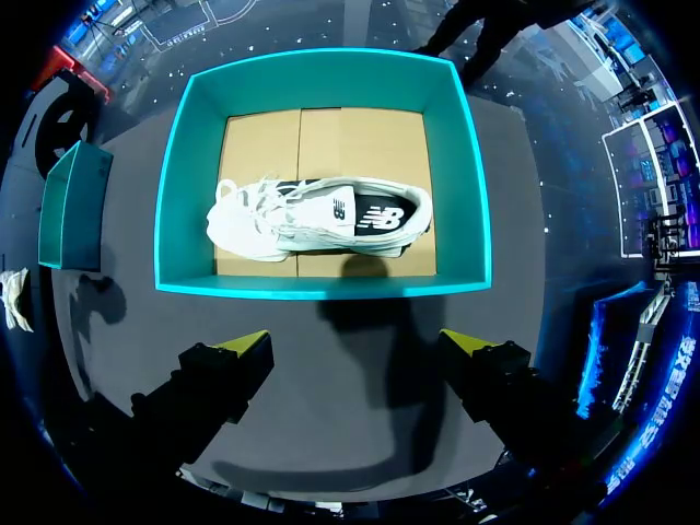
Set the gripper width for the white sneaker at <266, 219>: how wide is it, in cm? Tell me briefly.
The white sneaker at <266, 219>: about 7.5 cm.
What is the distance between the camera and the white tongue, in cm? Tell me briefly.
24.0 cm, roughly.
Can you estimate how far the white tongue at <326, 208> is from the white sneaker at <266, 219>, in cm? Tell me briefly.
Somewhere around 6.7 cm.
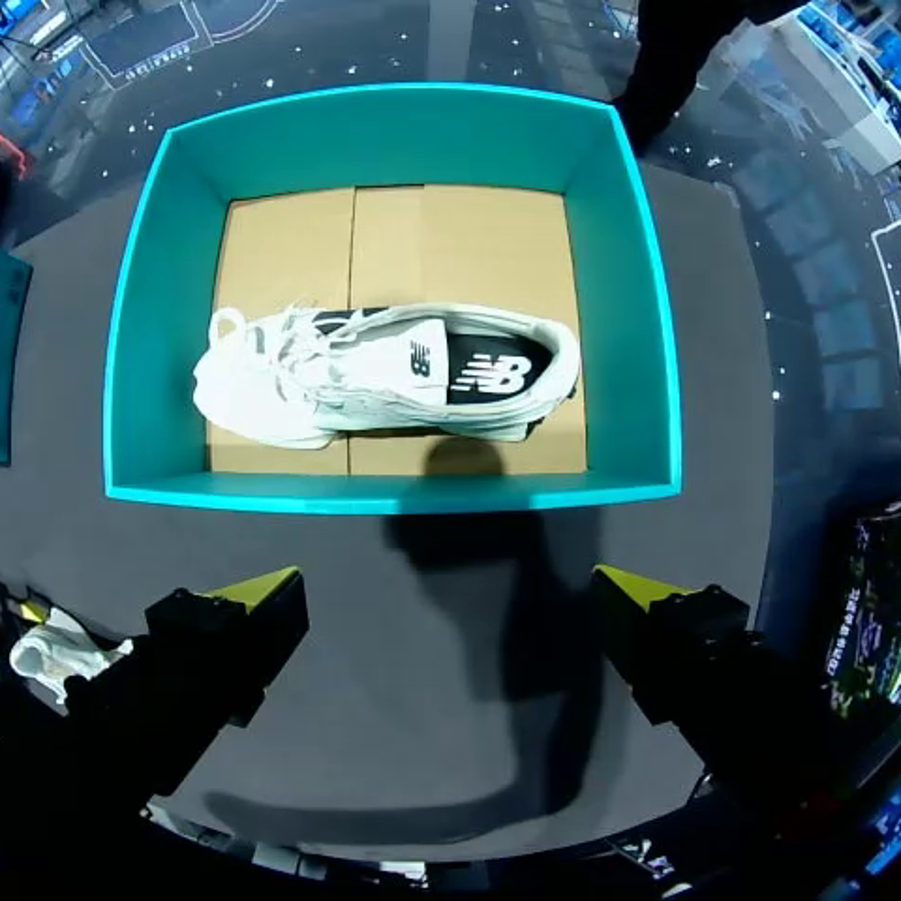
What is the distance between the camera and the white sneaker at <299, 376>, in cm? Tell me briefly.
23.8 cm, roughly.
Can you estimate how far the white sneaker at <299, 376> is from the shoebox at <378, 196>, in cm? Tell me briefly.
Somewhere around 22.3 cm.
